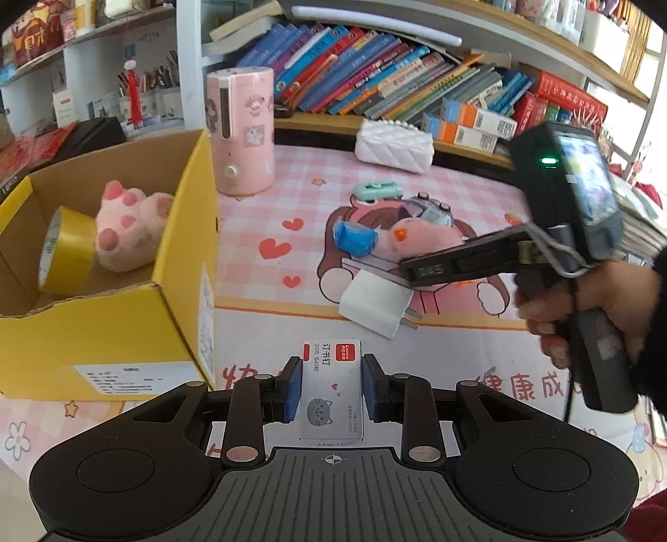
### How far from the camera would you say the pink paw plush seen at (125, 229) is?
About 0.233 m.

### How far back from the lens is the white quilted purse seen at (394, 146)?
Its depth is about 0.436 m.

### Looking at this photo, is the pink checked mat seen at (480, 200) or the yellow cardboard box seen at (125, 329) farther from where the picture was taken?
The pink checked mat, it's more distant.

### What depth would a depth sensor at the camera report for the white charger seen at (375, 300)?
Maybe 0.249 m.

### how far is the staple box seen at (332, 392) from the yellow cardboard box seen at (125, 329) in real life
About 0.107 m apart.

### Camera-to-spot at pixel (410, 78) range?
The depth is 0.485 m.

### How far away does the pink cylindrical container seen at (242, 134) sit from the point where this was shot?
Close to 0.322 m.

